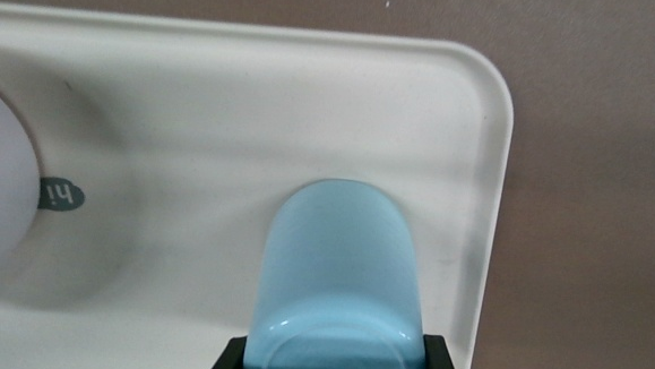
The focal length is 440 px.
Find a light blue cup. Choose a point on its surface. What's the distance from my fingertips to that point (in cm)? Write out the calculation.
Where the fingertips would meet: pixel (338, 356), depth: about 16.4 cm
Light blue cup: pixel (335, 352), depth: about 13.0 cm
Ahead = object depth - fingertip depth = 13.0 - 16.4 = -3.4 cm
Right of the fingertips: about 0.1 cm
Down from the fingertips: about -1.4 cm
Straight-line distance = sqrt(ahead^2 + right^2 + down^2) = sqrt((-3.4)^2 + 0.1^2 + (-1.4)^2) = 3.7 cm
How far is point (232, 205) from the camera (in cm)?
19.8
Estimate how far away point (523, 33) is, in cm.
18.6
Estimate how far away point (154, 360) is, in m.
0.219
